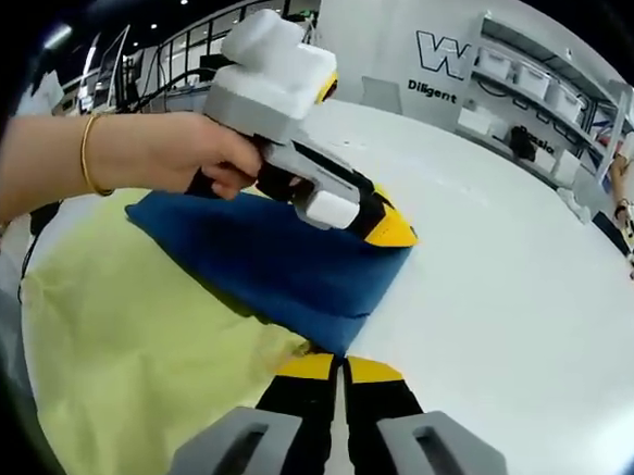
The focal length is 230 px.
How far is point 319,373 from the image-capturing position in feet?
0.275

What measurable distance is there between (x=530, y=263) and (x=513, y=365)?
159 millimetres

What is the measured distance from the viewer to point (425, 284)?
0.161 metres

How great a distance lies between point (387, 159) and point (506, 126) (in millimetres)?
2112

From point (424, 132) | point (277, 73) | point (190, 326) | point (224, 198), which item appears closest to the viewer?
point (277, 73)

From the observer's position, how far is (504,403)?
0.267 ft

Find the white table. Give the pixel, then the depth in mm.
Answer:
(518, 305), 143 mm

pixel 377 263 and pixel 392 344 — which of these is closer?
pixel 392 344

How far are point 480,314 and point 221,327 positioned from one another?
187 mm

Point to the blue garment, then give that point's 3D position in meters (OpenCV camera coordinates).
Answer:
(270, 267), at (-0.033, 0.021, 0.156)

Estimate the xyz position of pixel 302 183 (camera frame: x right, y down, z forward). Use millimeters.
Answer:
(-9, -33, 137)

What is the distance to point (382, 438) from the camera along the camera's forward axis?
0.043 m

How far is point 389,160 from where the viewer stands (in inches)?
13.92

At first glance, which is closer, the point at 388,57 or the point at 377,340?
the point at 377,340

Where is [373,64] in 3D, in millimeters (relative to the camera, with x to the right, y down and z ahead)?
(554, -1878, 1894)

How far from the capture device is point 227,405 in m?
0.086

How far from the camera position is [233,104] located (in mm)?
100

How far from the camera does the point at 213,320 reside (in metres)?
0.126

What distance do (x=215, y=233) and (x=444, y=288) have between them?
0.630ft
